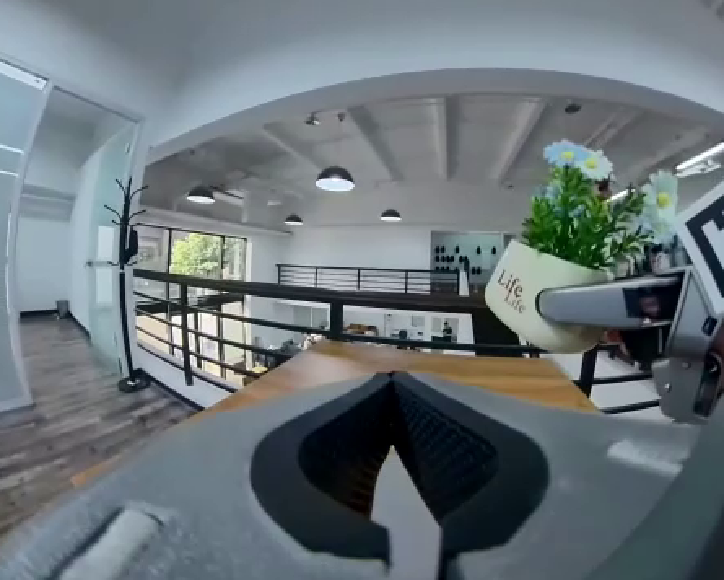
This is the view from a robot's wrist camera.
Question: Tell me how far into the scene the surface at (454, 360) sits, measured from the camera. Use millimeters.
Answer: 944

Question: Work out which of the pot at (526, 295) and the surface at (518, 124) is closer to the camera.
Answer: pot at (526, 295)

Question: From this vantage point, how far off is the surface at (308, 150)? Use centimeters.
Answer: 499.5

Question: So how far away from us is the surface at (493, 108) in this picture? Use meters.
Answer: 3.084

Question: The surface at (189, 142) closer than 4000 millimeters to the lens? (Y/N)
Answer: Y

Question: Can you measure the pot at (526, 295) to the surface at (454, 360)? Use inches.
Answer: 33.2

